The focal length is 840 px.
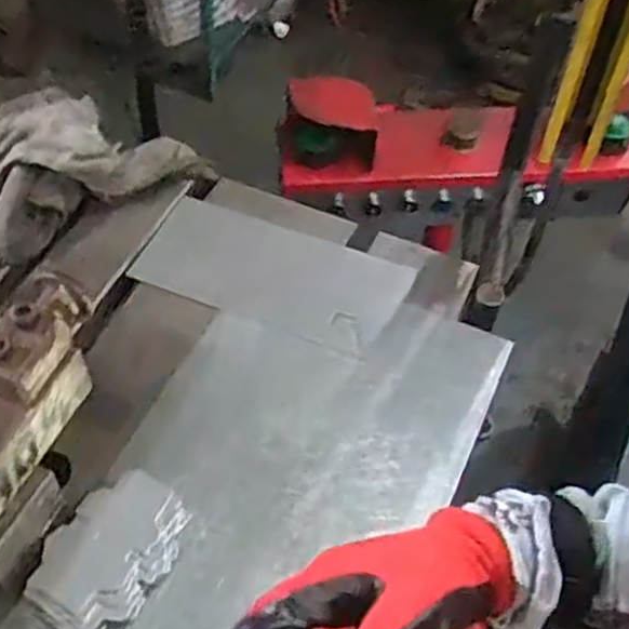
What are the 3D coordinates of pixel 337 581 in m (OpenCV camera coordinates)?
(0.011, 0.128, 0.399)

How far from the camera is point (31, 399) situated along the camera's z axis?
1.813 ft

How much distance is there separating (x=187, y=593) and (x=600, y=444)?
5.178ft

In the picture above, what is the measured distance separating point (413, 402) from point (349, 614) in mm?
348

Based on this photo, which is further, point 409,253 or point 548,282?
point 548,282

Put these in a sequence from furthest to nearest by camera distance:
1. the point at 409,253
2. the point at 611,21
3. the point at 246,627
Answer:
1. the point at 409,253
2. the point at 611,21
3. the point at 246,627

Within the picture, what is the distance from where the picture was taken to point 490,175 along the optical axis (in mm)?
1313

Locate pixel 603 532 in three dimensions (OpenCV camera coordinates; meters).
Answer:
(0.151, 0.114, 0.439)

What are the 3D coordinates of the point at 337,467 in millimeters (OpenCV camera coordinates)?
(19, 125, 683)

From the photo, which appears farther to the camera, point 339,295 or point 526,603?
point 339,295

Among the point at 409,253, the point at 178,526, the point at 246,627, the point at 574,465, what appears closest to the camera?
the point at 246,627

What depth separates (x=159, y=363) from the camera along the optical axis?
760 mm

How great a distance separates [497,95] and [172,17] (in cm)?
107.7

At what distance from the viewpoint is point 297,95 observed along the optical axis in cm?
122.7

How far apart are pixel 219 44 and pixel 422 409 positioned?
2.348 meters

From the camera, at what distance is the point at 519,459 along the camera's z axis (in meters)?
1.978

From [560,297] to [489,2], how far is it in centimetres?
104.2

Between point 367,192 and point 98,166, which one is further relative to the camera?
point 367,192

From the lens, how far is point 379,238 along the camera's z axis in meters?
0.859

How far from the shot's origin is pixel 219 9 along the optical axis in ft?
8.496

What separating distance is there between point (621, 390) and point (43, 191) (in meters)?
1.555

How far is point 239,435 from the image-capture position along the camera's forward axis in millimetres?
697

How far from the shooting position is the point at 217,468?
674 mm
